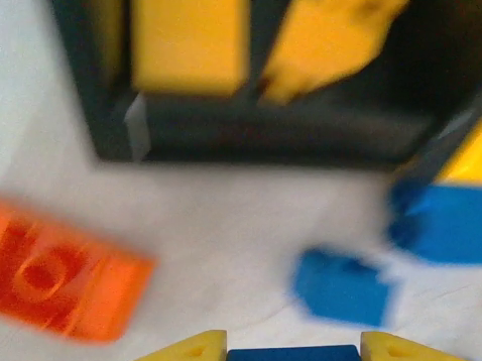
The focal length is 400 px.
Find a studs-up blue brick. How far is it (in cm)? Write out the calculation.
Pixel: (458, 225)
Endpoints: (449, 262), (454, 187)
Size in pixels = sqrt((454 - 449)**2 + (262 - 187)**2) = 75 px
Actual size ~ 2.9 cm
Distance = focal length * actual size / size in pixels = 400 * 2.9 / 75 = 15.5 cm
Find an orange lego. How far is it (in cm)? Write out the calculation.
Pixel: (48, 275)
Endpoints: (28, 322), (67, 226)
Size in pixels = sqrt((67 - 28)**2 + (322 - 226)**2) = 104 px
Actual size ~ 3.3 cm
Distance = focal length * actual size / size in pixels = 400 * 3.3 / 104 = 12.7 cm
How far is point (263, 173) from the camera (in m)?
0.16
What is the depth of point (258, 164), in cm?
13.2
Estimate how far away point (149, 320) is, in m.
0.16
